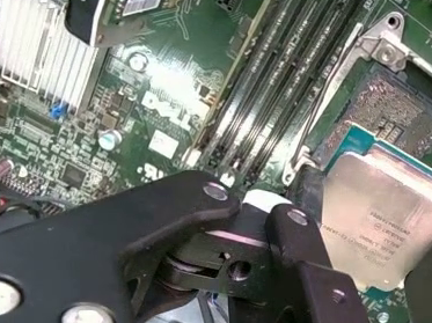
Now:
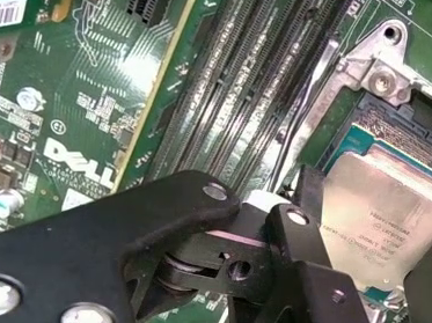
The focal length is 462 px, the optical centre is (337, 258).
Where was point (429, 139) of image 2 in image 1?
[418, 96]
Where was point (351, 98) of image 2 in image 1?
[364, 66]
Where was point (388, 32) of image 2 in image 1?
[391, 21]
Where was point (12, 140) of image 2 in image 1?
[120, 92]
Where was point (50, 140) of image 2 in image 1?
[147, 93]
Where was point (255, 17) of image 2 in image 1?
[302, 8]
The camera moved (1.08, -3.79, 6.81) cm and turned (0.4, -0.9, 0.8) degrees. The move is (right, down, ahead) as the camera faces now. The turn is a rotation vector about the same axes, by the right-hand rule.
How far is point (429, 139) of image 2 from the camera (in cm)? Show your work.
In image 1: (418, 96)
Lens distortion: small
With the camera's turn undone = (418, 96) rotated by (-0.4, 0.9, -0.8) degrees = (423, 98)
Shift in y = 98 − 139 = -41 px
Pixels from centre = 98 − 258 = -160 px
Depth = (focal length × move down − pixels from centre × move ahead) / shift = (462 × (-3.79) − (-160) × 6.81) / (-41) = (-1750.98 − (-1089.6)) / (-41) = -661.38 / (-41) = 16.1 cm
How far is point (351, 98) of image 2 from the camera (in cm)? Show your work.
In image 1: (364, 66)
Lens distortion: small
With the camera's turn undone = (364, 66) rotated by (-0.4, 0.9, -0.8) degrees = (369, 69)
Shift in y = 69 − 98 = -29 px
Pixels from centre = 69 − 258 = -189 px
Depth = (focal length × move down − pixels from centre × move ahead) / shift = (462 × (-3.79) − (-189) × 6.81) / (-29) = (-1750.98 − (-1287.09)) / (-29) = -463.89 / (-29) = 16.0 cm
